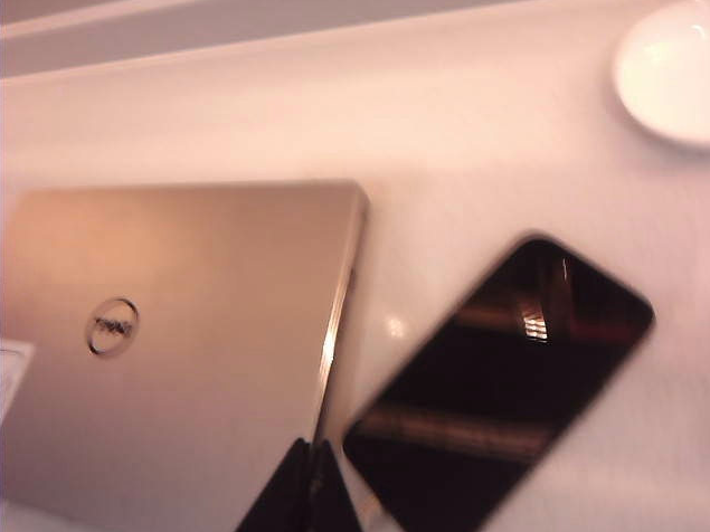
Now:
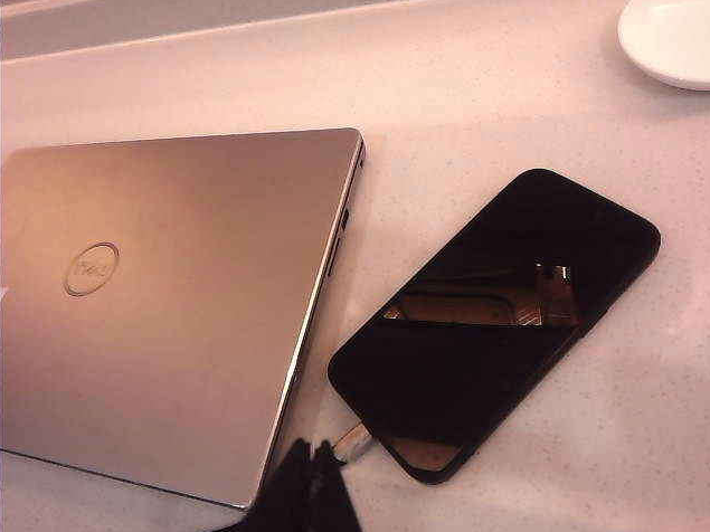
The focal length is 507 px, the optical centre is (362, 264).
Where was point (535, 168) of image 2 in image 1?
[533, 227]
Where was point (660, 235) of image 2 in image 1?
[654, 303]
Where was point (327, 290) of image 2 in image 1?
[339, 352]
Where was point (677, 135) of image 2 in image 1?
[674, 193]
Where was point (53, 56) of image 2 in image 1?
[49, 77]
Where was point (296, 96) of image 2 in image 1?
[296, 133]
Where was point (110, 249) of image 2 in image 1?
[127, 306]
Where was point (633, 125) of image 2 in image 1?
[631, 180]
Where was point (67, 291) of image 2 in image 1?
[90, 349]
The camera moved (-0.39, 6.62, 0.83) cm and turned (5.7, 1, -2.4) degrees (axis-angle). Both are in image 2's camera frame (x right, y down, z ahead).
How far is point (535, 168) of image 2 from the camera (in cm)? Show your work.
In image 1: (533, 227)
Lens distortion: small
Without the rotation = (533, 227) rotated by (-5.7, -1, 2.4) degrees = (523, 285)
Parallax in y = 285 − 168 = 117 px
Pixels from centre = 285 − 264 = 21 px
Depth = (focal length × move down − pixels from centre × move ahead) / parallax = (507 × 6.62 − 21 × 0.83) / 117 = (3356.34 − 17.43) / 117 = 3338.91 / 117 = 28.5 cm
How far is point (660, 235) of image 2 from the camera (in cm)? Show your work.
In image 1: (654, 303)
Lens distortion: small
Without the rotation = (654, 303) rotated by (-5.7, -1, 2.4) degrees = (643, 366)
Parallax in y = 366 − 235 = 131 px
Pixels from centre = 366 − 264 = 102 px
Depth = (focal length × move down − pixels from centre × move ahead) / parallax = (507 × 6.62 − 102 × 0.83) / 131 = (3356.34 − 84.66) / 131 = 3271.68 / 131 = 25.0 cm
